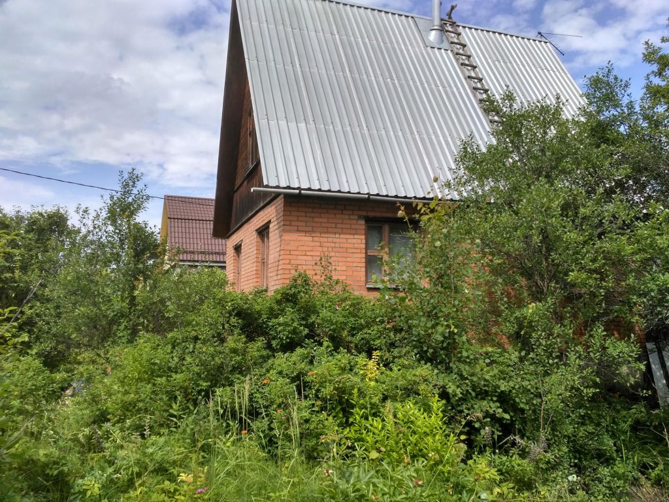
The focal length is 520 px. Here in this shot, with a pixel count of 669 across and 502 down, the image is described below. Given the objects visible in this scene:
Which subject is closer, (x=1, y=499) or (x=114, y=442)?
(x=1, y=499)

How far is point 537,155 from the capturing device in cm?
661

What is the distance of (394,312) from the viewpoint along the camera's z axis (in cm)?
557

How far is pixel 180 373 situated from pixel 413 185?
186 inches

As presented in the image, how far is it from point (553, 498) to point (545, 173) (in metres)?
3.97

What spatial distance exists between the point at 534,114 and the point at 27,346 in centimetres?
835

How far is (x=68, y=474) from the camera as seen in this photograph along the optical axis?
11.9ft

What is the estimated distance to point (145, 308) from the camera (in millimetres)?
7570

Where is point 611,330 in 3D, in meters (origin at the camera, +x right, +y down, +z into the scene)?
(4.22, 1.21, 7.97)

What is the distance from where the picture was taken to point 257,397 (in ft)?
14.6

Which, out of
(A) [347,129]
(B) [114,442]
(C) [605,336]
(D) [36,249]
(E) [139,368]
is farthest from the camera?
(D) [36,249]

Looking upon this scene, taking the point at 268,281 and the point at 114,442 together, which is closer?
the point at 114,442

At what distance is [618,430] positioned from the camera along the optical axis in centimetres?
556

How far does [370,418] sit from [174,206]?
21.2 m

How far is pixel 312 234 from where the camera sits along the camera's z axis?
7992 mm

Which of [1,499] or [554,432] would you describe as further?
[554,432]

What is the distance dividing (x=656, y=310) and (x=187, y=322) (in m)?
5.15

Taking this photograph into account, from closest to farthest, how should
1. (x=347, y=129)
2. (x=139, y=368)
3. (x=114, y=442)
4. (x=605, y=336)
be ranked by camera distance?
(x=114, y=442), (x=139, y=368), (x=605, y=336), (x=347, y=129)

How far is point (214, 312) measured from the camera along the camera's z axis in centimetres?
532

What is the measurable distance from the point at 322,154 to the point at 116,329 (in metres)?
3.97

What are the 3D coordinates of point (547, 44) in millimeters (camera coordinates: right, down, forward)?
(5632, -5476, 13836)

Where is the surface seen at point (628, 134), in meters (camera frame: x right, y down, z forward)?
(3.95, -1.56, 7.02)

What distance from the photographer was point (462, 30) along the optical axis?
43.1ft
